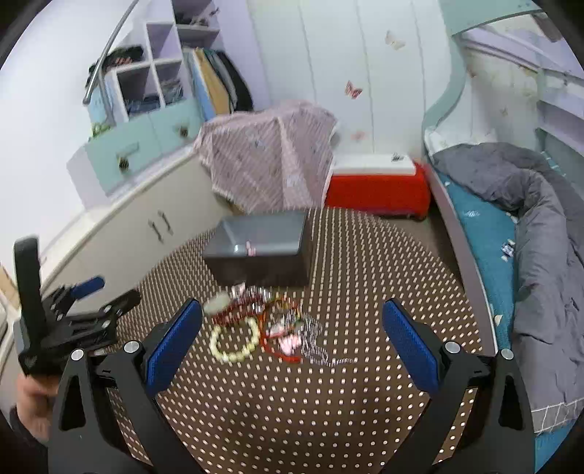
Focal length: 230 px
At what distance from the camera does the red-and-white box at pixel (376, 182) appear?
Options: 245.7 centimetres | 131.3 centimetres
131.3 centimetres
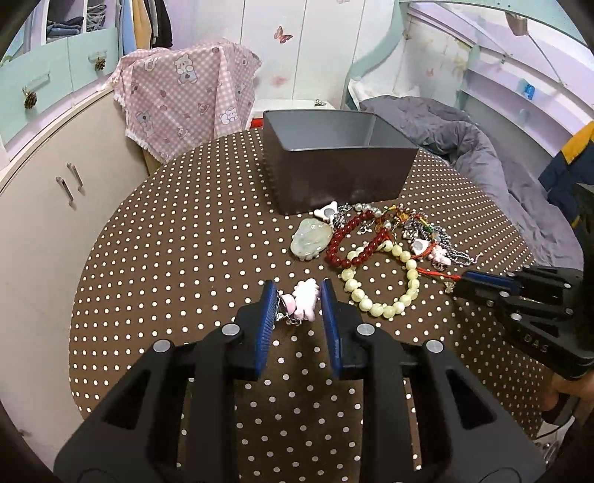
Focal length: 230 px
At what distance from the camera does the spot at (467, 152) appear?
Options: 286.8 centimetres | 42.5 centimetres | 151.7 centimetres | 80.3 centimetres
80.3 centimetres
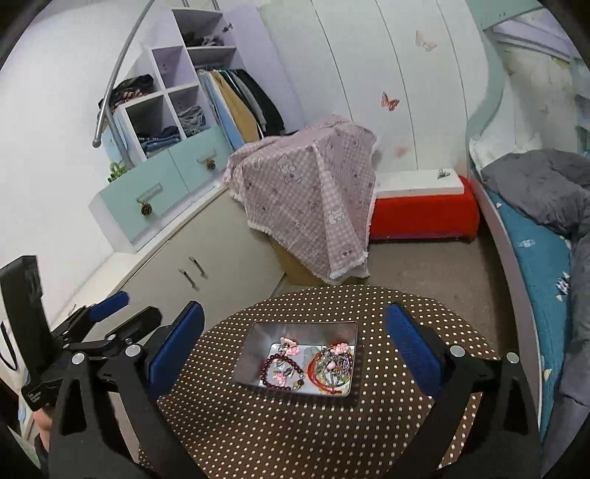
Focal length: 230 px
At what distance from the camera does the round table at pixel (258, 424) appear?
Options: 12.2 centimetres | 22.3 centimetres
22.3 centimetres
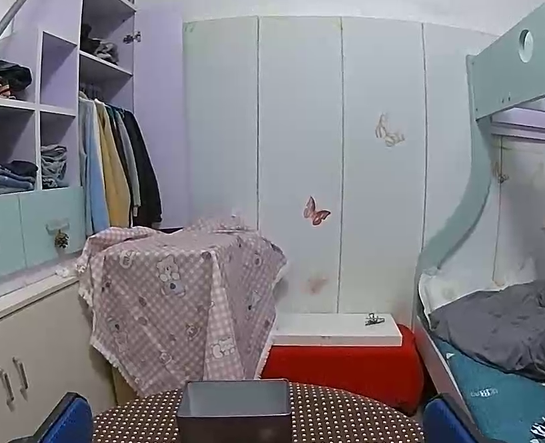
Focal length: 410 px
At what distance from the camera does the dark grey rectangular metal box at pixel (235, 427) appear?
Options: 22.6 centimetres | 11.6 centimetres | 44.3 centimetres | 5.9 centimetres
44.3 centimetres
